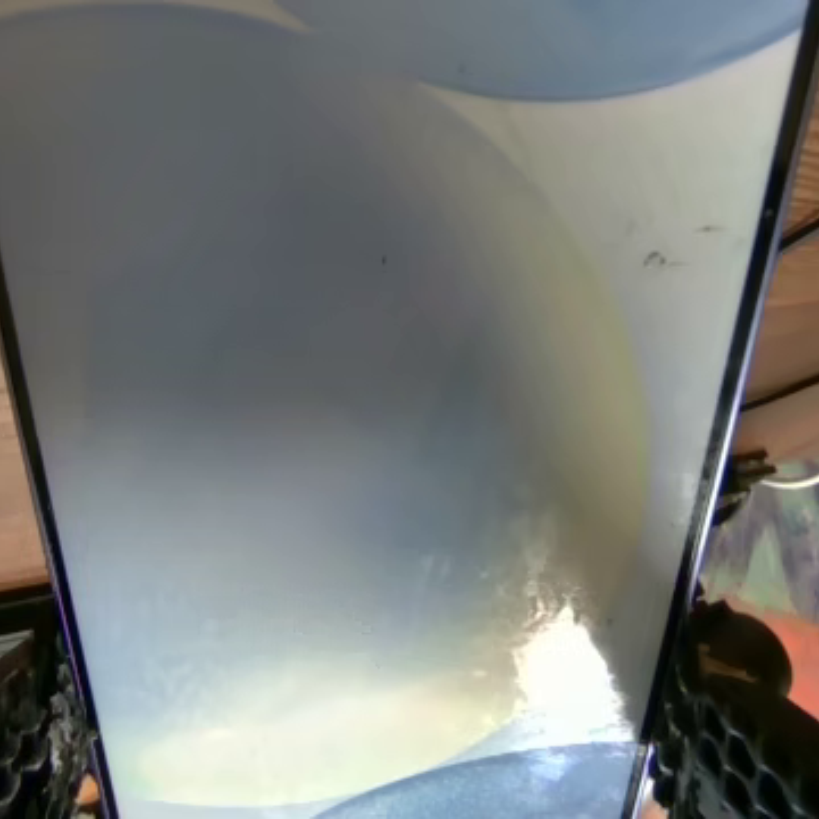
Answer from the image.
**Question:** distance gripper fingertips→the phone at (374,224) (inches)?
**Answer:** 2.2

